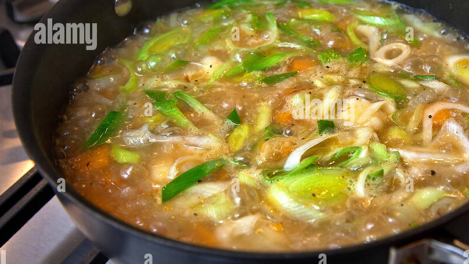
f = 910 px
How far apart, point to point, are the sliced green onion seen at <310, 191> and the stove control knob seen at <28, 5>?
Around 33.6 centimeters
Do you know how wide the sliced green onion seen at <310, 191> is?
Around 2.7 centimeters
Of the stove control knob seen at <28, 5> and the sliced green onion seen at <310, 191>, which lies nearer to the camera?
The sliced green onion
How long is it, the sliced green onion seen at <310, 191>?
Around 4.4 centimeters
